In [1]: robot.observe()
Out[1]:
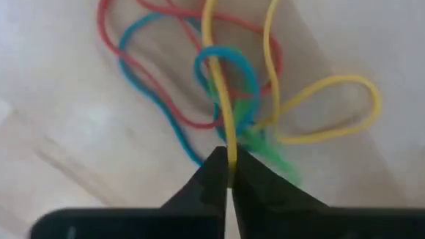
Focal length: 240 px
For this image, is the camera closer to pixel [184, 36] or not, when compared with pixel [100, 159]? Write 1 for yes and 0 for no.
1
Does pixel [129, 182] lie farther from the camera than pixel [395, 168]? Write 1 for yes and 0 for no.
1
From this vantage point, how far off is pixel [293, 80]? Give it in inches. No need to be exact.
4 inches
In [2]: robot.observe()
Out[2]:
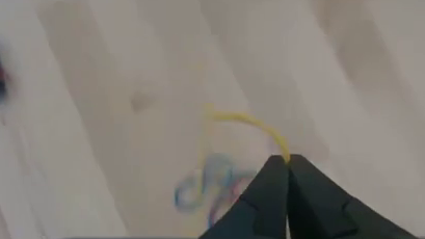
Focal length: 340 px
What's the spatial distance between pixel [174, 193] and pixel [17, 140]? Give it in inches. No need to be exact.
6 inches
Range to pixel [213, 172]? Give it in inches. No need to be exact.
12 inches
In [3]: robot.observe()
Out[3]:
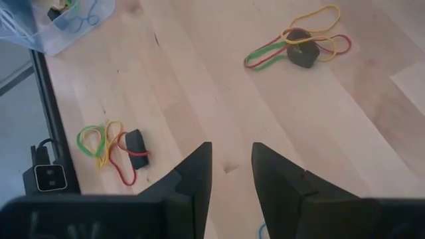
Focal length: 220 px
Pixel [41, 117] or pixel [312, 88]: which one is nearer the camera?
Pixel [312, 88]
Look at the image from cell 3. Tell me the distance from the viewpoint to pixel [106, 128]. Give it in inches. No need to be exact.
14 inches
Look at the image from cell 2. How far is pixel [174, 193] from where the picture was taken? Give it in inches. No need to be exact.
12 inches
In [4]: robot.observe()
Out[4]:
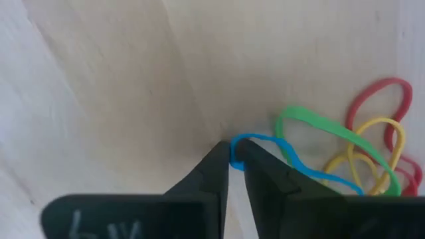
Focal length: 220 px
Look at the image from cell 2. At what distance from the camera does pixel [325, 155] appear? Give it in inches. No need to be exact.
11 inches
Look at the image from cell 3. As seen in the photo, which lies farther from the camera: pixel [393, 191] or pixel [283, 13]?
Pixel [283, 13]
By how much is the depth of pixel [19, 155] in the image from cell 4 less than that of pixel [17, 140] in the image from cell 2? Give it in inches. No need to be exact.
9 inches
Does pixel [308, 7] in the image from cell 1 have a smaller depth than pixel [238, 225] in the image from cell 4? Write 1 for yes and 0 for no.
1
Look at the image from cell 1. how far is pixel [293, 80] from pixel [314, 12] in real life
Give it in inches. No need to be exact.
1 inch
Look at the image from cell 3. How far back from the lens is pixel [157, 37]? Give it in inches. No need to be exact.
15 inches
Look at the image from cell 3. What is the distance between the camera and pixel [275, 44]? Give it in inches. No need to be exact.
12 inches
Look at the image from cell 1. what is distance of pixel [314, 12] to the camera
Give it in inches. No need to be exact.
3 inches
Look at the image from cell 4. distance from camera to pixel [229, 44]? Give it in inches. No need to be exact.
3 inches
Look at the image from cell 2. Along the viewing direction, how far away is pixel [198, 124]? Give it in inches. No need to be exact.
12 inches
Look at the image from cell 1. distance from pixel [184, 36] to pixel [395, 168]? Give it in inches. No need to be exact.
5 inches
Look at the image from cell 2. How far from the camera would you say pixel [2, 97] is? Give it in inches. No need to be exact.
13 inches
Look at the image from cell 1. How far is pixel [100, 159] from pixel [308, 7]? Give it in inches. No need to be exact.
5 inches
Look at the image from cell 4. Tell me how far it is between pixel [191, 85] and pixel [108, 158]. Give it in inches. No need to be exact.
2 inches
